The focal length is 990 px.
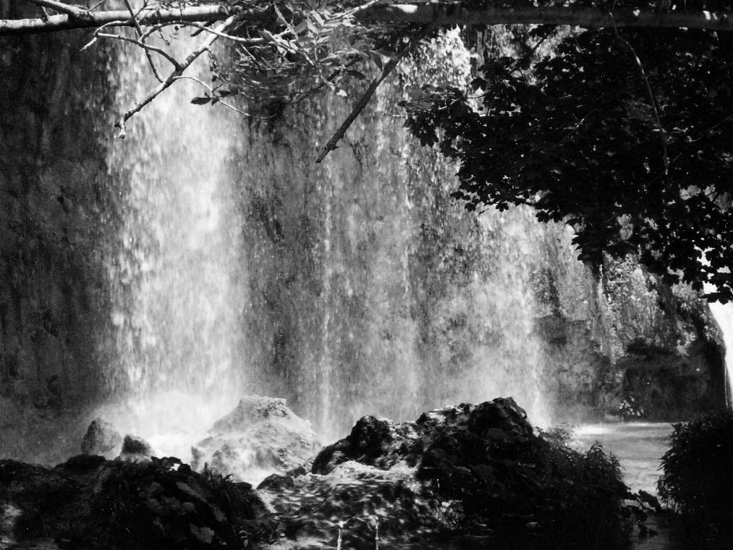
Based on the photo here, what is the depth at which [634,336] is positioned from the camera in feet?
68.2

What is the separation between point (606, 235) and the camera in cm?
719

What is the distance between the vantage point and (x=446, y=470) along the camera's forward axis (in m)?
8.70

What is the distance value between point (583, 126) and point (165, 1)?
3173mm

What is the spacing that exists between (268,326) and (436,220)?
13.4 ft

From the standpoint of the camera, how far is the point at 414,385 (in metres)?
19.4

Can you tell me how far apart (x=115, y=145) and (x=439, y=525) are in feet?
33.7

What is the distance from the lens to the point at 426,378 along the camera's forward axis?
19.6 meters

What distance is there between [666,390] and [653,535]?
13.7 meters

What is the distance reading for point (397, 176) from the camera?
761 inches

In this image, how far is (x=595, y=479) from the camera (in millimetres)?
8486

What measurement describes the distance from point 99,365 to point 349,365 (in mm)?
4798

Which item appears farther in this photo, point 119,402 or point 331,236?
point 331,236

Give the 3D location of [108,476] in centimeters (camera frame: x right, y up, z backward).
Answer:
(-199, -156, -775)

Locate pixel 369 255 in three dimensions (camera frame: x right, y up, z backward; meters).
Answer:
(0.06, 0.37, -19.11)

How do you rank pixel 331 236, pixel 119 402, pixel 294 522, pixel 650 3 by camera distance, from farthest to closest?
pixel 331 236 → pixel 119 402 → pixel 294 522 → pixel 650 3

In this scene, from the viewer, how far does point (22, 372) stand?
1552 cm

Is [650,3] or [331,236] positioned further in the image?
[331,236]

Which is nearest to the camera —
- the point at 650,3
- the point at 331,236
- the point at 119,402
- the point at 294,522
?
the point at 650,3

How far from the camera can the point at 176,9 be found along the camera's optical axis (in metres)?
5.25

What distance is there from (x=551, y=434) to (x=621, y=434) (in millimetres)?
8020

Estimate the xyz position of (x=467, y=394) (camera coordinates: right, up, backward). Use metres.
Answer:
(2.01, -2.39, -19.73)

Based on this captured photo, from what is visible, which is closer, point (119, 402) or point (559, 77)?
point (559, 77)
